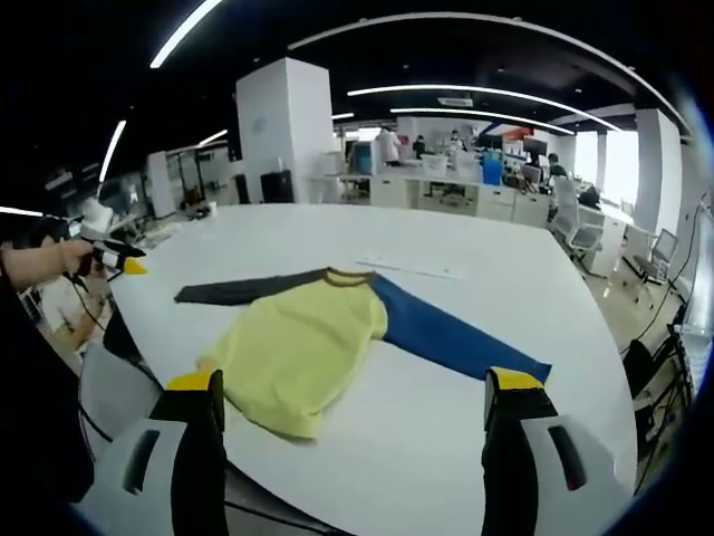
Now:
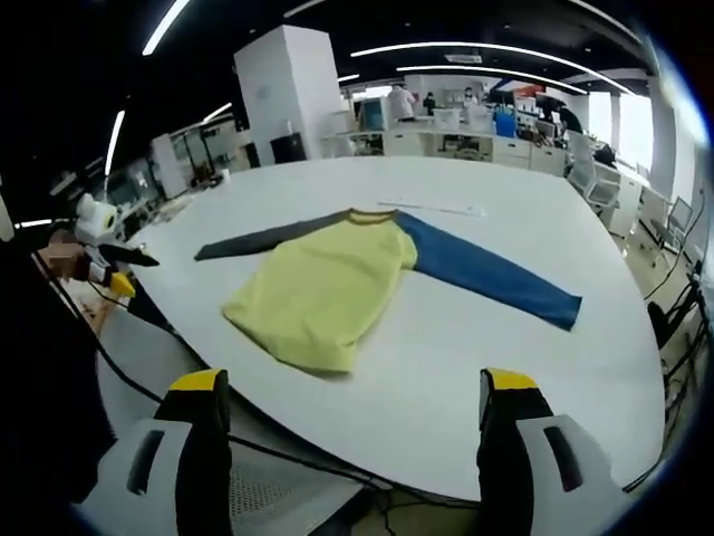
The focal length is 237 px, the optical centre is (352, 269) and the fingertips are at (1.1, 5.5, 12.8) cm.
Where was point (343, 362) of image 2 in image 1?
[308, 429]
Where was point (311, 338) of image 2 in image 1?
[280, 404]
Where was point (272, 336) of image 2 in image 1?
[244, 397]
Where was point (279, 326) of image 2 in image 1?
[251, 388]
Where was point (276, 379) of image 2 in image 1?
[247, 436]
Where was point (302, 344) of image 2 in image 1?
[272, 408]
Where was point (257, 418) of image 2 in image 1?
[228, 468]
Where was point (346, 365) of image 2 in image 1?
[311, 432]
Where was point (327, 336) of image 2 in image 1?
[294, 403]
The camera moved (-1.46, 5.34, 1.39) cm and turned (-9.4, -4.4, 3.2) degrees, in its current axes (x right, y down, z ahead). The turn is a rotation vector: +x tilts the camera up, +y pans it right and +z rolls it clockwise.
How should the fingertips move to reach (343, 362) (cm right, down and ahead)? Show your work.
Match in image 1: (308, 429)
Lens distortion: too large to triangulate
Depth by eye ≈ 27.4 cm
Right of the camera ≈ -1.2 cm
Down from the camera ≈ 11.4 cm
Offset = (right, down, depth) - fingertips = (-1.2, 11.4, 27.4) - (1.1, 5.5, 12.8) = (-2.3, 5.9, 14.6) cm
Is that point where the fingertips would close? no
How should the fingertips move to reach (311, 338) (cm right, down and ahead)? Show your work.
Match in image 1: (280, 404)
Lens distortion: too large to triangulate
Depth by eye ≈ 31.1 cm
Right of the camera ≈ -5.6 cm
Down from the camera ≈ 9.5 cm
Offset = (right, down, depth) - fingertips = (-5.6, 9.5, 31.1) - (1.1, 5.5, 12.8) = (-6.7, 4.0, 18.3) cm
Is that point where the fingertips would close? no
